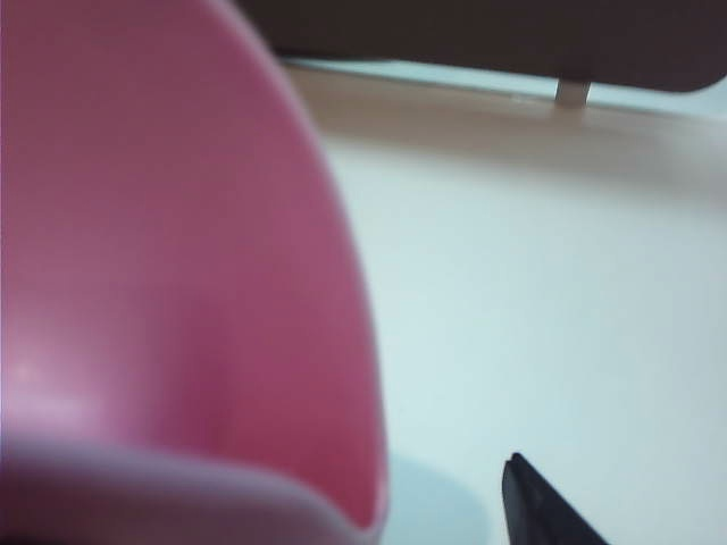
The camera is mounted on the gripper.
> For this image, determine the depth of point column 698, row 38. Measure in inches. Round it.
14 in
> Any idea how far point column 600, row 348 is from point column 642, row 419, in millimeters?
40 mm
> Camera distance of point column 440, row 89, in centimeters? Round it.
46 cm
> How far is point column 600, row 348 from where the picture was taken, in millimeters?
265 mm
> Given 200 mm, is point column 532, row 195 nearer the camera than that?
no
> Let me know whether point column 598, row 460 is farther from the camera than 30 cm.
no
